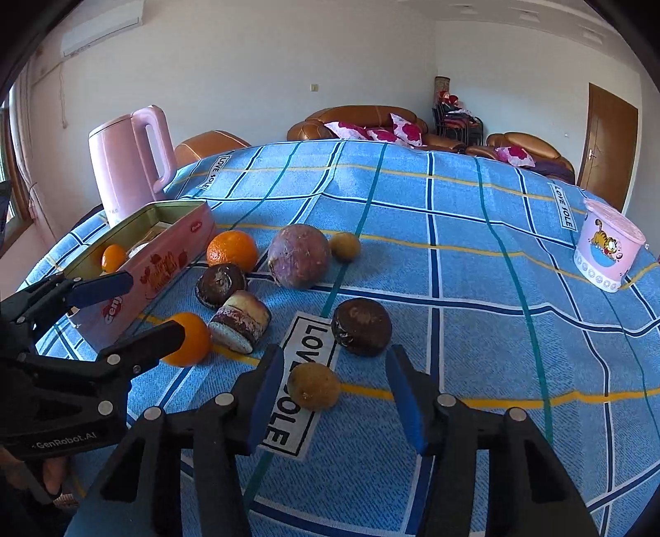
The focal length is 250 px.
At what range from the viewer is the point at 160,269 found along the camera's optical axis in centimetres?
20.4

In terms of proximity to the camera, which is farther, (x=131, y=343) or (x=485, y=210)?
(x=485, y=210)

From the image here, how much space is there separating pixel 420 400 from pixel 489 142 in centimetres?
397.0

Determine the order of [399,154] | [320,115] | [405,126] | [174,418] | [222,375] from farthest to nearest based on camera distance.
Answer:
[405,126], [320,115], [399,154], [222,375], [174,418]

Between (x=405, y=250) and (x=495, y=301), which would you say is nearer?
(x=495, y=301)

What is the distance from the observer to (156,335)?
10.6 cm

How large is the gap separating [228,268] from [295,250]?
5.7cm

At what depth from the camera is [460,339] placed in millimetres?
150

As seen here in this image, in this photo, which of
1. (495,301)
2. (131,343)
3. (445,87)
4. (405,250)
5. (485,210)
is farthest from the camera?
(445,87)

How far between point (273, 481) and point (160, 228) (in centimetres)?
36.2

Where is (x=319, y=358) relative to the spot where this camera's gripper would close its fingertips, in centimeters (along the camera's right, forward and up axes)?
(-1.0, 2.1, -0.9)

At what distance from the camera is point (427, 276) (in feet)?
0.661

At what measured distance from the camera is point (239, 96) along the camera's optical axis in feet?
5.804

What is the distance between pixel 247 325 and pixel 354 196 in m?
0.233

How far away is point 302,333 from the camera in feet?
0.539

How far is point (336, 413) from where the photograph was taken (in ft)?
0.401

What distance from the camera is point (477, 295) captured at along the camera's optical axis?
178mm

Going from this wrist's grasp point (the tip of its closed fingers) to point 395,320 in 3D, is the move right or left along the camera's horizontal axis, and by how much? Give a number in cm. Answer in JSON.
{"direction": "right", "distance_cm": 4.2}

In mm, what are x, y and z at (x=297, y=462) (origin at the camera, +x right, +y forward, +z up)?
(-17, 101, -87)

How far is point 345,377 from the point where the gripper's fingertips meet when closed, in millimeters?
21

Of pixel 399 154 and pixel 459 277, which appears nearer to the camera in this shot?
pixel 459 277

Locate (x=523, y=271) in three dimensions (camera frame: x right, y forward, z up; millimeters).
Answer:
(180, 190, 12)

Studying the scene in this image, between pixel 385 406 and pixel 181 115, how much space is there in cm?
249.7

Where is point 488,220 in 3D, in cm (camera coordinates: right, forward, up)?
(19.7, 27.1, 8.1)

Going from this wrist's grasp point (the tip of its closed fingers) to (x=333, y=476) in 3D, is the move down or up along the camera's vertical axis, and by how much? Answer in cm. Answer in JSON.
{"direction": "down", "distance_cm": 5.4}

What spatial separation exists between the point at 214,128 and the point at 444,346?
249.8 cm

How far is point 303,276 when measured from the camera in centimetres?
17.6
